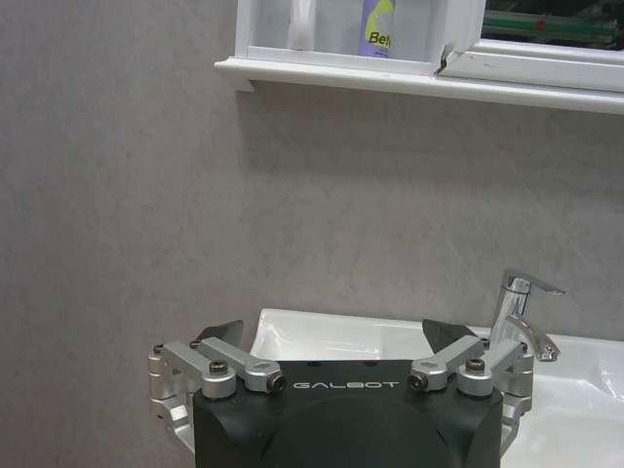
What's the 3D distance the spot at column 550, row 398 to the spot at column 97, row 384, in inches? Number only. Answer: 31.1
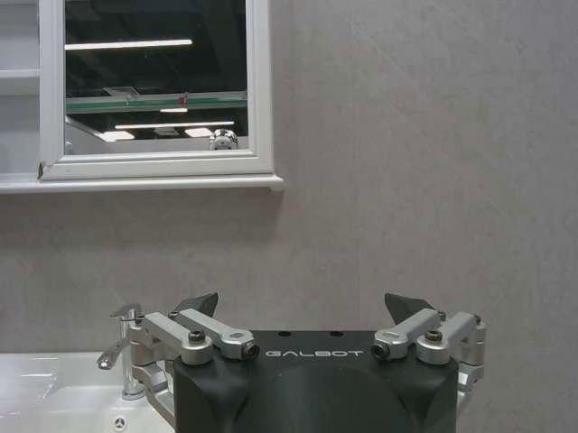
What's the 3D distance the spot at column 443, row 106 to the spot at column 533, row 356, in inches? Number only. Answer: 23.4
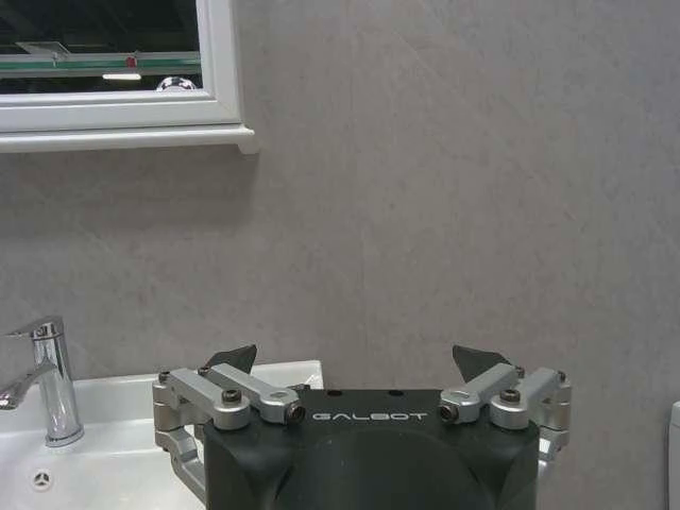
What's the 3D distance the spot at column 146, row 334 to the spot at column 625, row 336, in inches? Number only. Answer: 34.5
